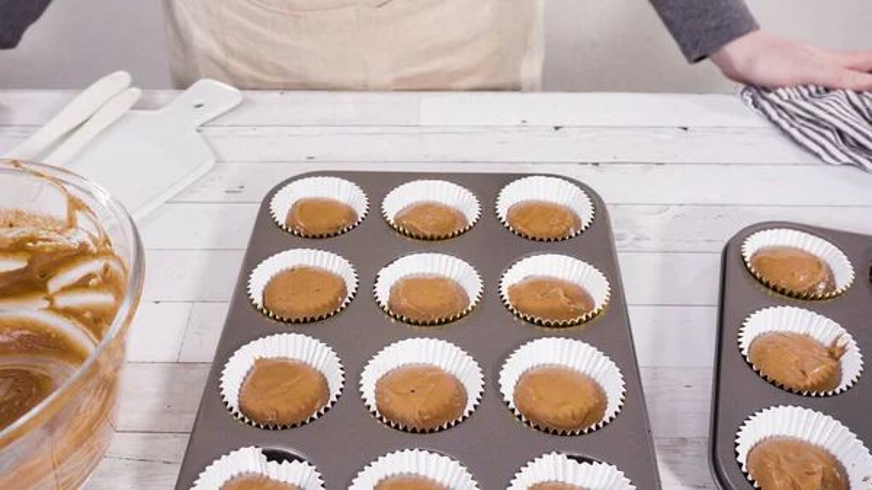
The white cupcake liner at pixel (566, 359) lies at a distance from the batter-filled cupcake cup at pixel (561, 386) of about 2.1cm.
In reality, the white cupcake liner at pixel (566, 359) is 7.2cm wide.
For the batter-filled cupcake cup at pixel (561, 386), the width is 7.1cm.
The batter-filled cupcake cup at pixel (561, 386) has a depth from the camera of 70.3cm.
